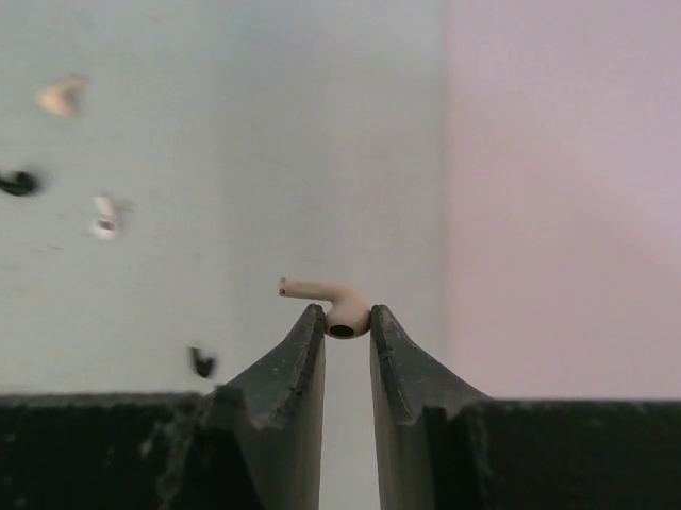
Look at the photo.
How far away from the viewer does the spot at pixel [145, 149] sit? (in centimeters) About 33.9 cm
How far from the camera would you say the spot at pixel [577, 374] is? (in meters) About 0.568 m
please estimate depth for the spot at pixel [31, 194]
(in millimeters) About 289 mm
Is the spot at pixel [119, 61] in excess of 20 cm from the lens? Yes
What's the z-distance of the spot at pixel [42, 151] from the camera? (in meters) About 0.292 m
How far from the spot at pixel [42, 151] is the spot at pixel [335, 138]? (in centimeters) About 27.0 cm
